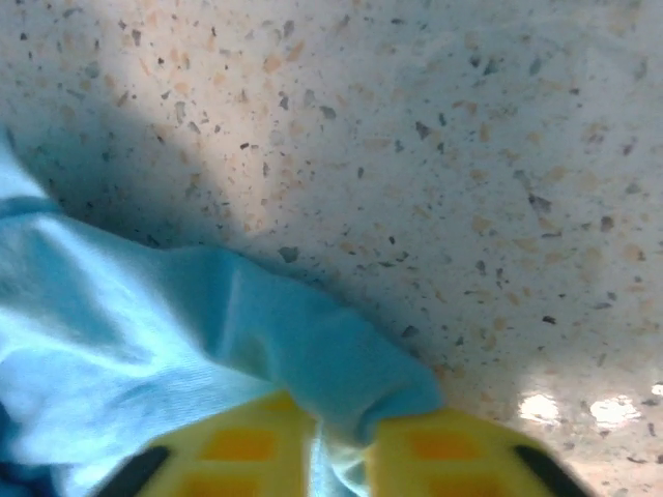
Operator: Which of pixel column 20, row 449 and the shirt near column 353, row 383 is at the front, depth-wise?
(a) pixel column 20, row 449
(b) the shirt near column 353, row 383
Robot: (b)
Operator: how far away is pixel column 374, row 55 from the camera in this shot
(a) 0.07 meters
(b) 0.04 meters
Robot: (a)
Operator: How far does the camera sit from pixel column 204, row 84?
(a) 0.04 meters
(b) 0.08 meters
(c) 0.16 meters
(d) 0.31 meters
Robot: (b)
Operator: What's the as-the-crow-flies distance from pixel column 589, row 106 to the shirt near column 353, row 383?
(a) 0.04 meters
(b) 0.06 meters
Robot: (b)
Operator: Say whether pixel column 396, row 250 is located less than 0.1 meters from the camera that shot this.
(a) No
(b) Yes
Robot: (b)
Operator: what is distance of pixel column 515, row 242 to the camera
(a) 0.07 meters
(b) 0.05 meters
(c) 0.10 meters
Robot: (a)
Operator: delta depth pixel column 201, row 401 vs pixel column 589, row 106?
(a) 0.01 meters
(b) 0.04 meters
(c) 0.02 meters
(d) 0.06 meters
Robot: (b)
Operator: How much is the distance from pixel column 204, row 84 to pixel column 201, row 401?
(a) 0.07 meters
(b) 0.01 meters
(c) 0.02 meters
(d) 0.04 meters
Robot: (a)
